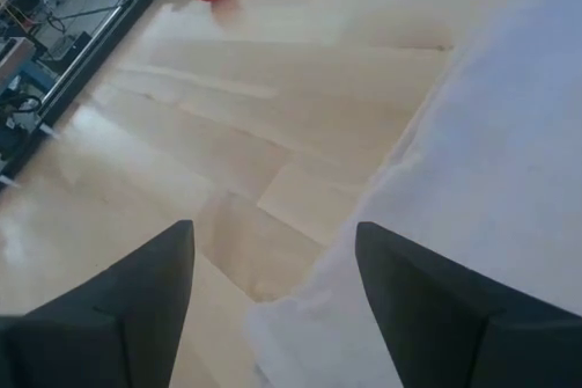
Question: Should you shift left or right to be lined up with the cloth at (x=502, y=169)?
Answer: I'd say right.

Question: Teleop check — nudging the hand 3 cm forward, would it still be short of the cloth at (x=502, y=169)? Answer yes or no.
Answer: yes

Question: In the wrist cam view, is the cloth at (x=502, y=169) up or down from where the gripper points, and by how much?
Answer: That's 0.3 cm up, gripper frame.

